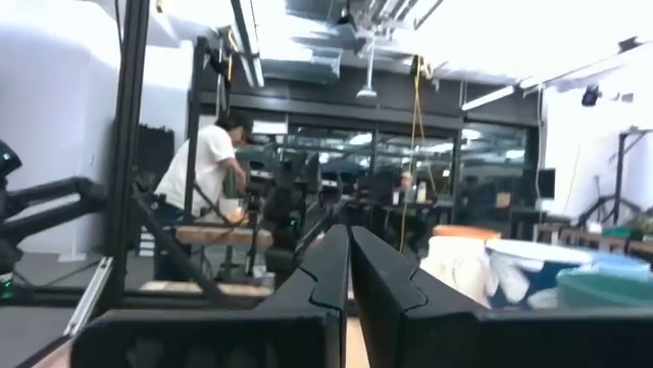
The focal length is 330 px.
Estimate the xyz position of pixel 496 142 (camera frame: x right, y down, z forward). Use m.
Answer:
(2.194, -0.501, 4.234)

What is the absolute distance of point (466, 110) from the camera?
13.582ft

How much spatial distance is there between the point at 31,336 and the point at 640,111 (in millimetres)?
4773

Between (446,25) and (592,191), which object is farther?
(592,191)

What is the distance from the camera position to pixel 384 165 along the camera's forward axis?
4121mm

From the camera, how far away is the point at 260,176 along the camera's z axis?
62.3 cm

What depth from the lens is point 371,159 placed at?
407.6 cm

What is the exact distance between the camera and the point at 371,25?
8.346 feet

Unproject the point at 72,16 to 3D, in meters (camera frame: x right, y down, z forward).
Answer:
(-2.525, -1.647, 3.291)

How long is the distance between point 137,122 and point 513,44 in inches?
125.25

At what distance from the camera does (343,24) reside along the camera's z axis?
2.51m

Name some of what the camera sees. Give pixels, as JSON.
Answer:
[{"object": "white shirt", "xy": [209, 163]}]

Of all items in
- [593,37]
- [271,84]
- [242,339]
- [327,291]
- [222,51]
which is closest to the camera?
[242,339]

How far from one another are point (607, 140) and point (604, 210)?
75.7 centimetres

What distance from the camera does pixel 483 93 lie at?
13.574 ft

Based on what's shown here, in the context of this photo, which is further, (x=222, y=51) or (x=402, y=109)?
(x=402, y=109)

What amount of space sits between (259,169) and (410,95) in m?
3.81

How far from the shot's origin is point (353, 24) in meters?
2.52
